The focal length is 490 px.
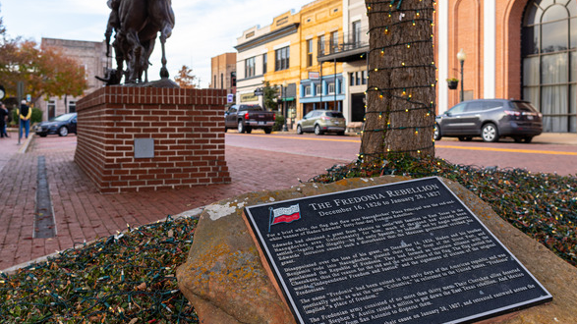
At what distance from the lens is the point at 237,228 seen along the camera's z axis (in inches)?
107

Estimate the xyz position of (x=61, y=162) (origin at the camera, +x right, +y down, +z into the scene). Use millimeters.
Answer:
(-5267, 7, 11458)

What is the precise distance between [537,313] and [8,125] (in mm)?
46623

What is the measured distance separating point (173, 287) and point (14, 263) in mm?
1654

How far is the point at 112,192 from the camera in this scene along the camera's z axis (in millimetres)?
6685

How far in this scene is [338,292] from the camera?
233 cm

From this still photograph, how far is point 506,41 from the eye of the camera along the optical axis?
27135 millimetres

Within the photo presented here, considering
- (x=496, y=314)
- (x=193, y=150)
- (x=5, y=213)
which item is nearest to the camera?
(x=496, y=314)

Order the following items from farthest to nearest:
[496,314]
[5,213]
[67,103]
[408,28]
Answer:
1. [67,103]
2. [5,213]
3. [408,28]
4. [496,314]

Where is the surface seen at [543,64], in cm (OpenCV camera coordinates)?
(1393, -536, 2682)

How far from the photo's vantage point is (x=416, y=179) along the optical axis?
10.4 ft

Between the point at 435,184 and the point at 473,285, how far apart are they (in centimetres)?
85

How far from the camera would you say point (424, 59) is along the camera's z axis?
4.28 metres

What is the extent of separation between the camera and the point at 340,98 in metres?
40.1

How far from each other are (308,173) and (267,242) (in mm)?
5733

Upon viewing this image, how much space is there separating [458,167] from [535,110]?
1600 cm

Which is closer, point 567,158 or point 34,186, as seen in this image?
point 34,186

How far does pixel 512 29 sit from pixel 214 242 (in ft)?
94.8

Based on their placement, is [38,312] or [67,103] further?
[67,103]

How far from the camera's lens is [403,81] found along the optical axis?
4.27m

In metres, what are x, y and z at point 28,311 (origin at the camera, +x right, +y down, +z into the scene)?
(-1.43, 0.82, 2.75)

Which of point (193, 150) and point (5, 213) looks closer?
point (5, 213)

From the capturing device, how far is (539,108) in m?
27.2
